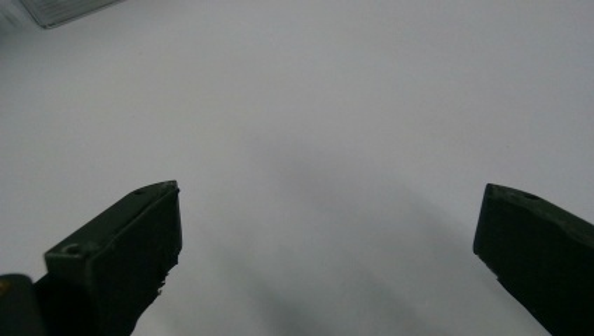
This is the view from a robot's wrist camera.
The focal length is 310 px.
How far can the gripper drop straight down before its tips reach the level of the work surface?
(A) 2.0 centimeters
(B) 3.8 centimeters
B
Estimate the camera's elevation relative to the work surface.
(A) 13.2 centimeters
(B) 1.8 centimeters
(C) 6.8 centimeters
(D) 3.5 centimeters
A
